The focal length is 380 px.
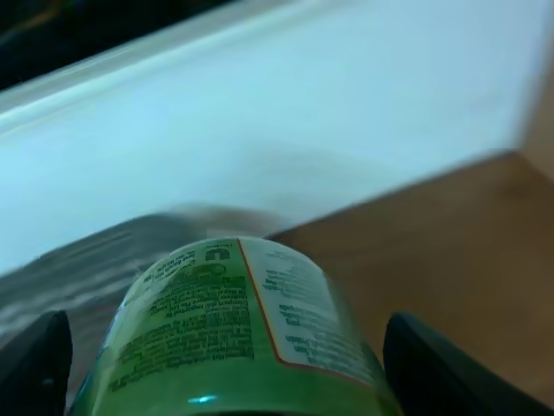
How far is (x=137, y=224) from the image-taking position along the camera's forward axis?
1.859 ft

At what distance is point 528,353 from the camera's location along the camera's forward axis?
1.630 ft

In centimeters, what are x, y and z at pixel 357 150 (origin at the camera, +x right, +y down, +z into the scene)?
(12.5, -9.0, 60.5)

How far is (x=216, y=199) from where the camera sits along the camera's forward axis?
582 mm

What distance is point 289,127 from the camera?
1.737 feet

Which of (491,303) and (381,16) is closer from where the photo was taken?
(381,16)

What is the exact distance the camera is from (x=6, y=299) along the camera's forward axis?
0.559 metres

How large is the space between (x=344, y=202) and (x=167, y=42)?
0.408 meters

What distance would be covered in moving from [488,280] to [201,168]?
44.3 cm

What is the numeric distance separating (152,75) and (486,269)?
1.752 feet

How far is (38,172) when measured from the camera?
44.9 centimetres

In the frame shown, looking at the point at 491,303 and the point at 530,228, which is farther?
the point at 530,228

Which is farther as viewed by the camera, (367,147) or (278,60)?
(367,147)

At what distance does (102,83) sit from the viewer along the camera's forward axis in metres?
0.408

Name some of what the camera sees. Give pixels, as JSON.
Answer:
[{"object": "green bottle", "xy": [233, 318]}]

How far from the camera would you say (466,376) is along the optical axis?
0.225 ft

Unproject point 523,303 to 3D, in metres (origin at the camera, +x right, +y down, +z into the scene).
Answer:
(0.331, 0.129, 0.537)

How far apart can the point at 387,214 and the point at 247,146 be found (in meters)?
0.293
